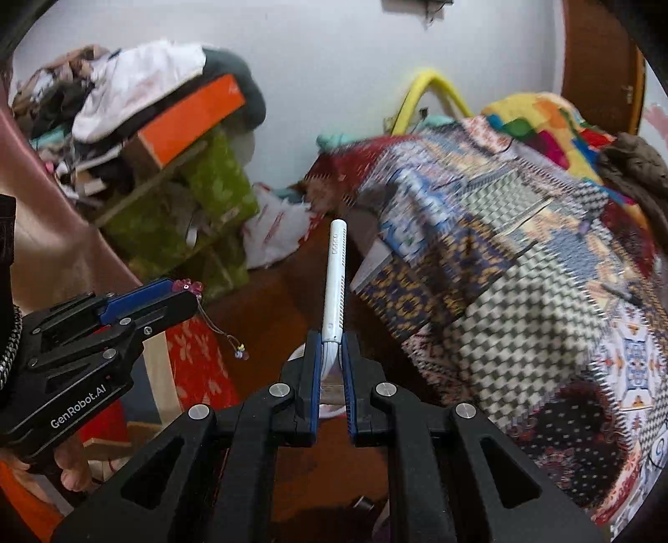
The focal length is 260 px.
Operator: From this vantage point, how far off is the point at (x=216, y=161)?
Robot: 0.543 metres
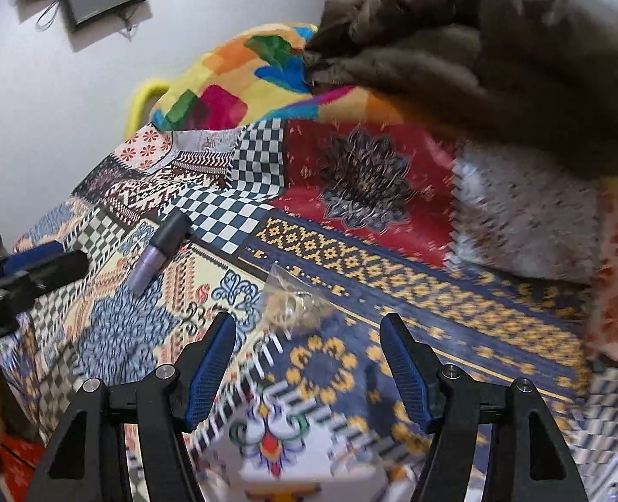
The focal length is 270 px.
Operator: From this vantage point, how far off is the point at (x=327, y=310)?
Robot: 0.180 metres
